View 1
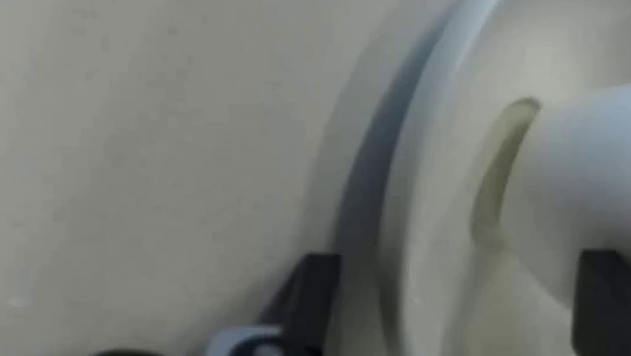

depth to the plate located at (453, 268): 201 millimeters
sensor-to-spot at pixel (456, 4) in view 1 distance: 180 millimeters
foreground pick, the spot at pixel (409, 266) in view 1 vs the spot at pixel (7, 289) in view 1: the spot at pixel (7, 289) in view 1
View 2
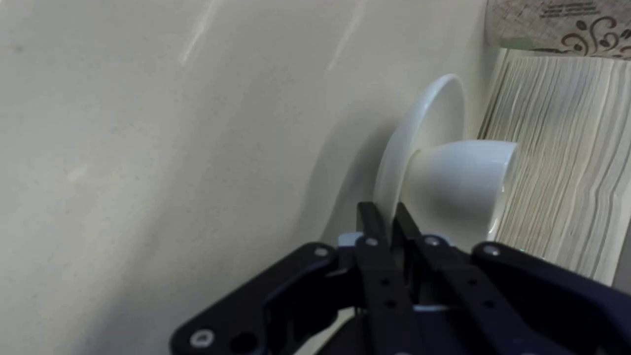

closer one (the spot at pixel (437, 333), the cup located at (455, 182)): the spot at pixel (437, 333)
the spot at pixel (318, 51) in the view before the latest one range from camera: 151 millimeters
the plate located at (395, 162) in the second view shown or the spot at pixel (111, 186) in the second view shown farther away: the plate located at (395, 162) in the second view shown
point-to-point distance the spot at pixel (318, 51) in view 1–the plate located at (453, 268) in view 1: 73 millimeters
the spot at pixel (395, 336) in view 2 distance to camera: 75 millimeters
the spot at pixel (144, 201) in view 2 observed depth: 111 millimeters
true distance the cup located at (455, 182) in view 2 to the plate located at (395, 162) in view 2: 32 millimeters
